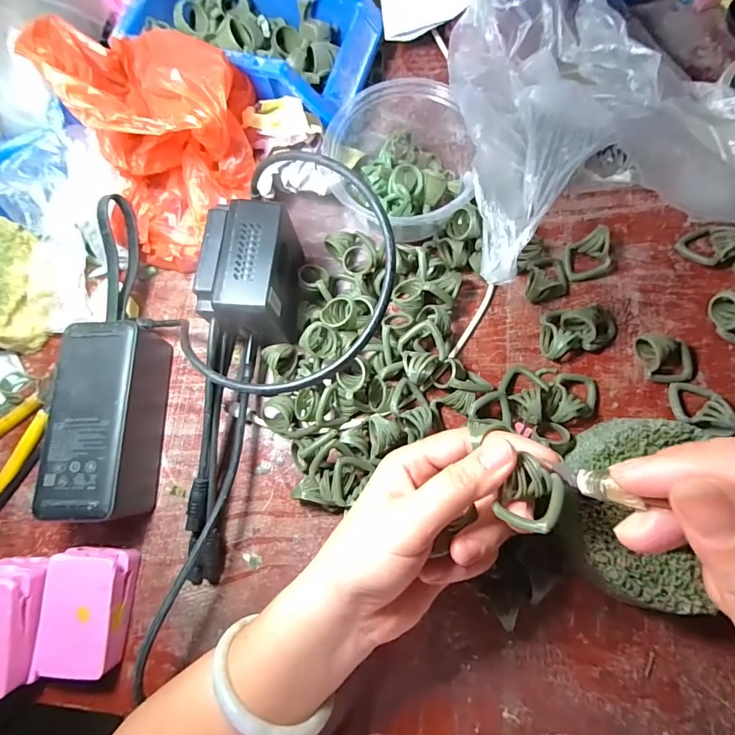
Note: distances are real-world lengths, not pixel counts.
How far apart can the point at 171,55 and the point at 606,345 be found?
0.355 meters

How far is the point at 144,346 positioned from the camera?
0.314 meters

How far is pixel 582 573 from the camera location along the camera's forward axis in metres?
0.271

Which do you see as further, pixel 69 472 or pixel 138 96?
pixel 138 96

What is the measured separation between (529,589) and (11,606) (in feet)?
1.005

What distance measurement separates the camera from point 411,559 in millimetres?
195

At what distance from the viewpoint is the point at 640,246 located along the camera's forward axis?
0.320m

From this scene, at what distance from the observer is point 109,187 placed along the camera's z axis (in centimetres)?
33.8

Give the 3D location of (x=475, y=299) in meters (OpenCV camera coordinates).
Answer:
(0.082, -0.052, 0.324)

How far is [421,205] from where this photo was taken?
0.319 m

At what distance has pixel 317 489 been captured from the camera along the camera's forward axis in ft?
0.907

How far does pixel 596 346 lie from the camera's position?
0.298m

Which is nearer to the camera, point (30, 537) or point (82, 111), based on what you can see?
point (82, 111)

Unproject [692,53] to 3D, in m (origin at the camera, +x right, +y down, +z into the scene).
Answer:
(0.277, -0.268, 0.365)

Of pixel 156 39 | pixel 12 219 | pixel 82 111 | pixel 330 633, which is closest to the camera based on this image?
pixel 330 633

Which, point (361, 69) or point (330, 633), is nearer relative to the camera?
point (330, 633)

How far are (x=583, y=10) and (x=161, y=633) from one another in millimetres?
514

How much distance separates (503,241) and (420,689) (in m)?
0.271

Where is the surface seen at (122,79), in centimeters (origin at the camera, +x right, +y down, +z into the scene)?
(-17.6, -20.6, 30.7)

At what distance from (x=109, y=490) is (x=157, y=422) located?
63 millimetres

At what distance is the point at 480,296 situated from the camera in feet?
1.063

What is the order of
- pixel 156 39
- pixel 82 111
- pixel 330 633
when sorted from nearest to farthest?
pixel 330 633 < pixel 82 111 < pixel 156 39

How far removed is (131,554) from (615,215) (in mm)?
430
